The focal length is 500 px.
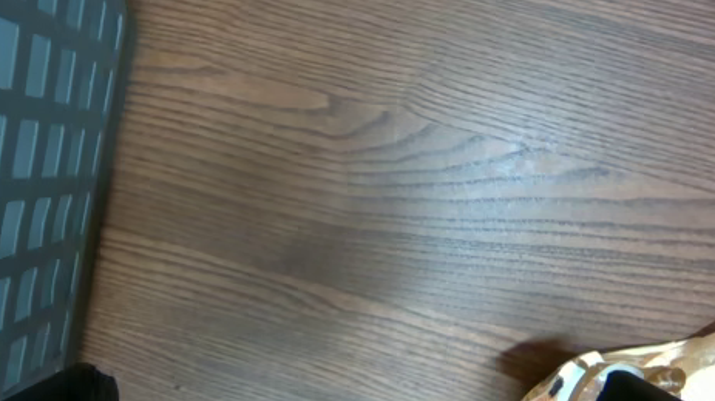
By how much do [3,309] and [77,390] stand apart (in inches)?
7.19

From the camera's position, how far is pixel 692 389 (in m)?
0.32

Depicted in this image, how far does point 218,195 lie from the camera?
336mm

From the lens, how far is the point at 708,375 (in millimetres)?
318

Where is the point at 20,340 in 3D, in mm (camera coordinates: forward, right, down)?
(245, -170, 70)

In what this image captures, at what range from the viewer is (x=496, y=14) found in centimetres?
32.6

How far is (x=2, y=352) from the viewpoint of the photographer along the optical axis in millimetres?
230

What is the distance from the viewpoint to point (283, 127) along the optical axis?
1.092 ft

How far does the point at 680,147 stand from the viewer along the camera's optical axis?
32.5 centimetres

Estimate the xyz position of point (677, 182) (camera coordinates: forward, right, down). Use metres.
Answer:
(0.326, 0.207, -0.011)

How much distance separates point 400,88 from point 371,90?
0.75 inches

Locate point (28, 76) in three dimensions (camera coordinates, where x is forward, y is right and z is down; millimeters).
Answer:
(217, -144, -54)

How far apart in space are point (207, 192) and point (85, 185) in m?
0.07

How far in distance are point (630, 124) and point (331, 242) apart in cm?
20.9

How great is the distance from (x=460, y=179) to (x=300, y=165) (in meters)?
0.11

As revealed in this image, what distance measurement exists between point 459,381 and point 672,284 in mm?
154

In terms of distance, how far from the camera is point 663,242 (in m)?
0.33

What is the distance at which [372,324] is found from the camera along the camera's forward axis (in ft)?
1.10
